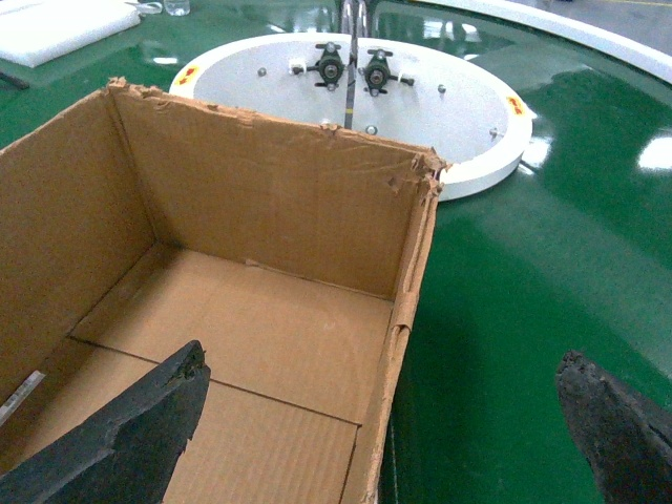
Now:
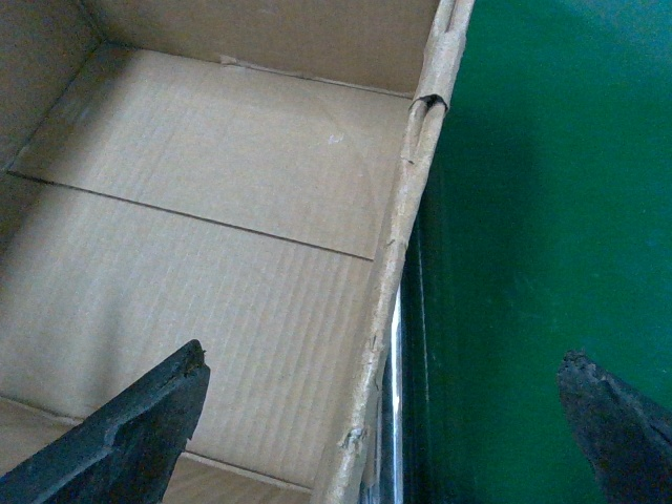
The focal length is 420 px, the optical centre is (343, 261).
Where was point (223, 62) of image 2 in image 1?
[247, 263]
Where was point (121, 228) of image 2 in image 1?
hidden
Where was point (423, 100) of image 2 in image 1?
[398, 326]
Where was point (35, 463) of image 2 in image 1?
on the gripper
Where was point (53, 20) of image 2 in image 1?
[132, 230]
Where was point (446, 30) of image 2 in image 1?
[410, 292]
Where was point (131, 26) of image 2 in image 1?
[184, 235]
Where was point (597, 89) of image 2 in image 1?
[516, 300]
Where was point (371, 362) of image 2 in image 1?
[377, 463]
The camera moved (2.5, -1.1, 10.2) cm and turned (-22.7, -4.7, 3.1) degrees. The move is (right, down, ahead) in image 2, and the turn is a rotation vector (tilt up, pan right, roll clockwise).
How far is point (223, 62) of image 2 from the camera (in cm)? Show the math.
Same point in image 1: (247, 263)
Lens distortion: small
Without the rotation = (247, 263) rotated by (22.7, 4.7, -3.1) degrees = (273, 94)
Disparity in x = 273 − 223 = 50 px
Pixels from centre = 273 − 343 = -70 px
Depth = (focal length × move right − pixels from centre × move ahead) / disparity = (420 × 2.5 − (-70) × 10.2) / 50 = (1050 − (-714)) / 50 = 1764 / 50 = 35.3 cm
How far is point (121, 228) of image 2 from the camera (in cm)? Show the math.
Same point in image 1: hidden, so can't triangulate
Estimated depth ≈ 30.5 cm
